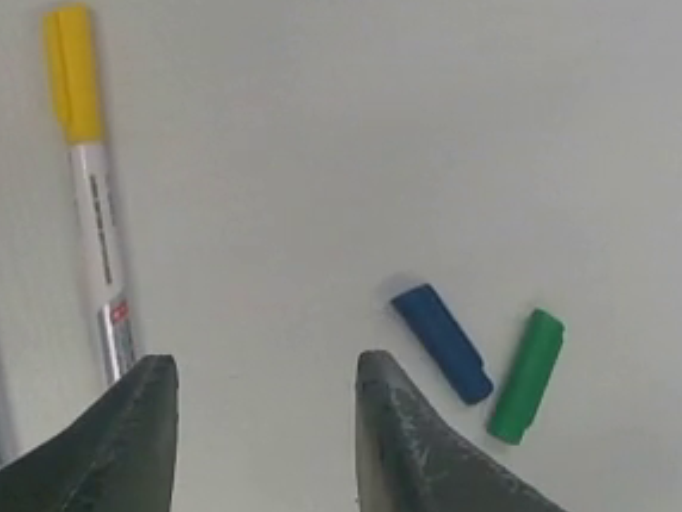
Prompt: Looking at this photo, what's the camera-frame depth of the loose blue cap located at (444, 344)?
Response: Relative to the camera, the loose blue cap located at (444, 344) sits at a depth of 28.4 centimeters.

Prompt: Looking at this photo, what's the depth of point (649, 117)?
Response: Relative to the camera, point (649, 117) sits at a depth of 32.3 centimeters.

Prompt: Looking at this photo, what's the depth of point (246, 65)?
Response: Relative to the camera, point (246, 65) sits at a depth of 28.1 centimeters.

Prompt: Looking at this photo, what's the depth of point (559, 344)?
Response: Relative to the camera, point (559, 344) sits at a depth of 29.7 centimeters.

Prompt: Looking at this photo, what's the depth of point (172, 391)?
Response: Relative to the camera, point (172, 391) sits at a depth of 14.4 centimeters.

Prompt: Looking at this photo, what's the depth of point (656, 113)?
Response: Relative to the camera, point (656, 113) sits at a depth of 32.4 centimeters.

